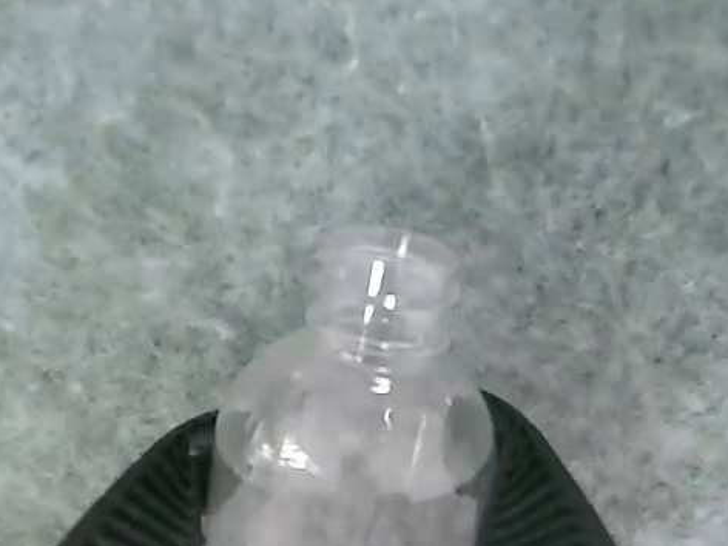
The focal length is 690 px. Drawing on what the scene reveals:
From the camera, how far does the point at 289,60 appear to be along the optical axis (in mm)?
119

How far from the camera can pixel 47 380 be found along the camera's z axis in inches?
5.18

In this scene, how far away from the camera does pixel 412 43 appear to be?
119 millimetres

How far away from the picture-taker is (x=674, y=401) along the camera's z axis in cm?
13.8

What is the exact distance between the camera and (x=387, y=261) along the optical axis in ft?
0.395

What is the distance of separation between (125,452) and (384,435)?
5.4 cm

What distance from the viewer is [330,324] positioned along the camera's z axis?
119mm

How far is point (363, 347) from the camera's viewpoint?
119mm

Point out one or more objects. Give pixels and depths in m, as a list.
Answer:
- open-necked bottle [350, 509]: 0.115 m

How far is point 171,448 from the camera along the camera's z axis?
0.373 feet

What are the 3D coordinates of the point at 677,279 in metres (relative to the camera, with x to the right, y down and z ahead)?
(0.060, 0.001, 0.131)

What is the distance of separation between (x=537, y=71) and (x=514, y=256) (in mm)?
33

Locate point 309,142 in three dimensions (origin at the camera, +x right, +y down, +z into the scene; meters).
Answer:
(-0.009, -0.023, 0.122)

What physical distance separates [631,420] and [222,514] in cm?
8.2

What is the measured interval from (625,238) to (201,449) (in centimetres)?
8.5
